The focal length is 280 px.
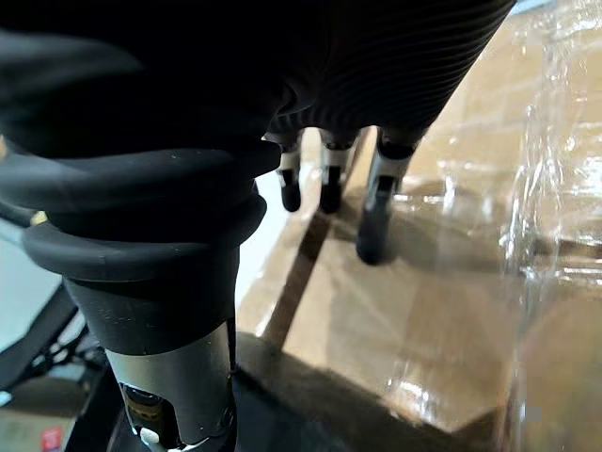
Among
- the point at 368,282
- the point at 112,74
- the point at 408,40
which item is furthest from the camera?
the point at 368,282

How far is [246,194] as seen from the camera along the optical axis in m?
0.052

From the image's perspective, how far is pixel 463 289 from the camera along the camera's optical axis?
0.102 m

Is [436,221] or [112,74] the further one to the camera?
[436,221]

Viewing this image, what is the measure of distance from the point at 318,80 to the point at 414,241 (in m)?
0.078

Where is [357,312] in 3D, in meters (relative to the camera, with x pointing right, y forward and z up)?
(0.026, 0.117, -0.031)

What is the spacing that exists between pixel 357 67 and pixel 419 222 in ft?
0.228

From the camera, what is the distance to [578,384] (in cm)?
7.4

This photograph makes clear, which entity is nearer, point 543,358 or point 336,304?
point 543,358

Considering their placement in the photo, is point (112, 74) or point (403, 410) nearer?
point (112, 74)

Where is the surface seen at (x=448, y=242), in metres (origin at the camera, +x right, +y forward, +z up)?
(0.059, 0.109, -0.002)

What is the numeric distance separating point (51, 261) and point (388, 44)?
0.266 feet

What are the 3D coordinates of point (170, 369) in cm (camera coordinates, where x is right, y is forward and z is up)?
(-3.4, 7.8, -3.6)

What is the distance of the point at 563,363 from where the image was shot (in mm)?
77

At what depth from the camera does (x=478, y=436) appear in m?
0.084

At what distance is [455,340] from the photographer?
0.318 feet

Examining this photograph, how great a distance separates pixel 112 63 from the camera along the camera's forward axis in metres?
0.039

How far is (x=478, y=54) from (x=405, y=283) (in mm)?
77

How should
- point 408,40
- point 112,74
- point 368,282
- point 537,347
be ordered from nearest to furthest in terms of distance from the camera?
point 112,74 < point 408,40 < point 537,347 < point 368,282

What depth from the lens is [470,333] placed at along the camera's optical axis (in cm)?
9.5

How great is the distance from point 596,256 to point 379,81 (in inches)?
3.18

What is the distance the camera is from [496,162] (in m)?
0.108
